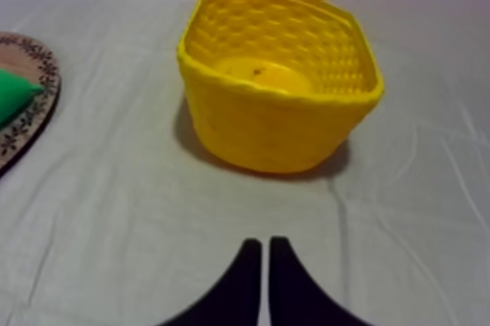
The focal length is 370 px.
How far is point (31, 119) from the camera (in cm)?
30.2
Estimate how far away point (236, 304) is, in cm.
8.3
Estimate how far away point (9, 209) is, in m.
0.249
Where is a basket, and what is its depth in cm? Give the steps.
Pixel: (273, 129)
Opposite edges: (184, 87), (384, 87)
Span in pixels = 384 − 184 = 200 px
True span ≈ 16.6 cm
Distance from the camera = focal length × true span ÷ span in pixels = 370 × 16.6 ÷ 200 = 30.7 cm
